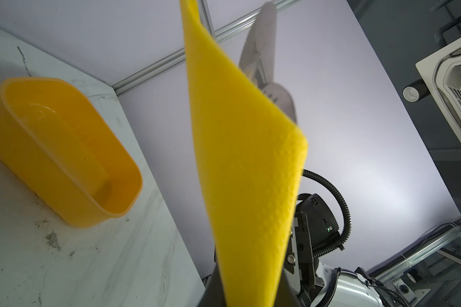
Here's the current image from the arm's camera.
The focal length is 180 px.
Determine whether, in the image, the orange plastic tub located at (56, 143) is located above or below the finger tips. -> above
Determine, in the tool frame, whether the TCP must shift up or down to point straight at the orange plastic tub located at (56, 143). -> down
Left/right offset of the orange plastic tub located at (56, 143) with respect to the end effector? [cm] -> left by 35.3 cm
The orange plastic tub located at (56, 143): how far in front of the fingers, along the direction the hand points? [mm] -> 244 mm
